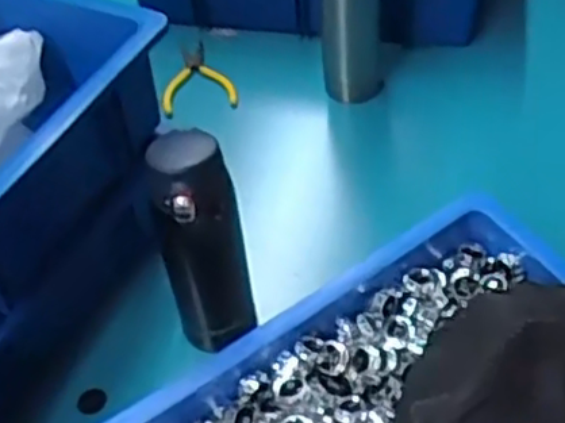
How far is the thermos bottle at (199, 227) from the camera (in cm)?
65.5
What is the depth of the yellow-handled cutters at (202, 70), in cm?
95.9
